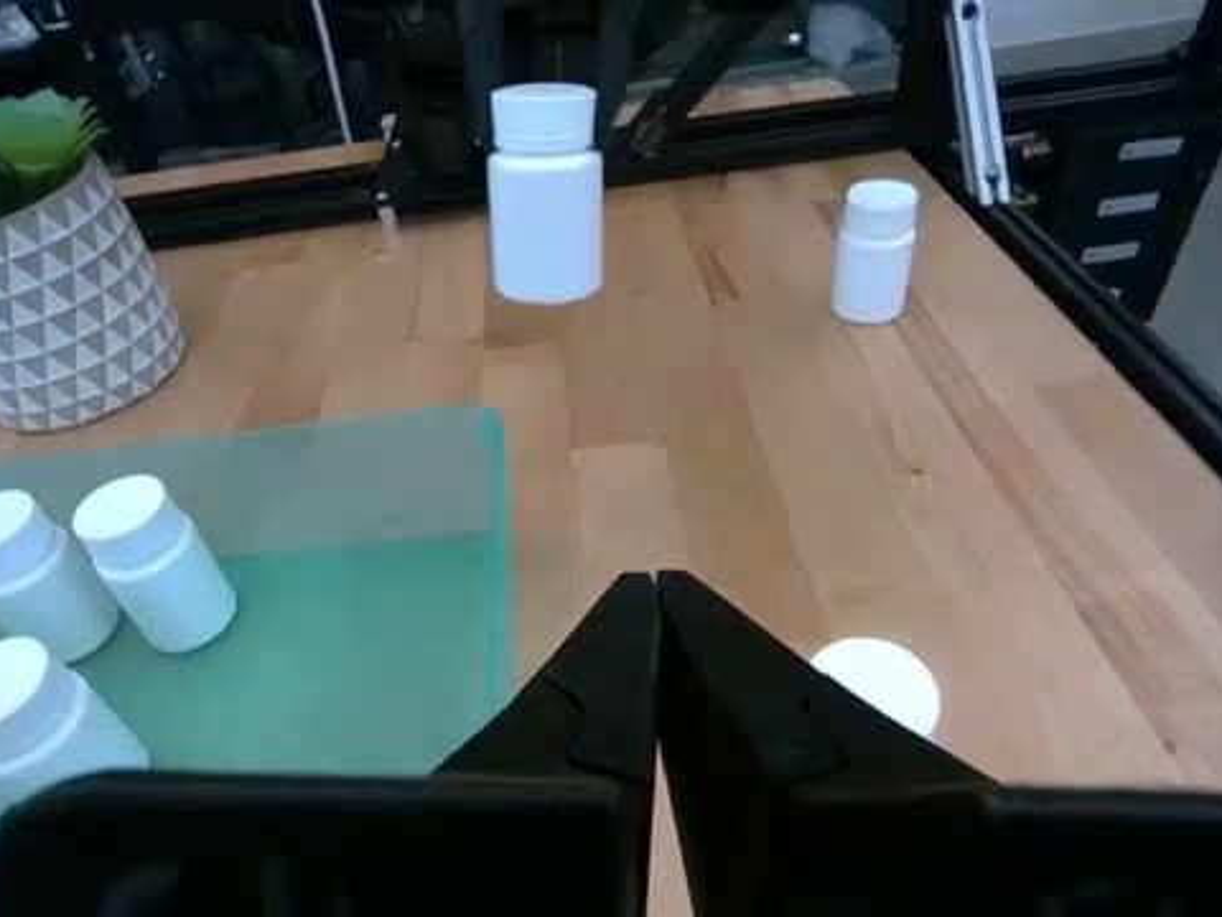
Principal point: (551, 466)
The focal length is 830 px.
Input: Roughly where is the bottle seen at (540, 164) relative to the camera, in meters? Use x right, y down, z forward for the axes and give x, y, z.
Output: (-0.004, -0.100, 0.272)
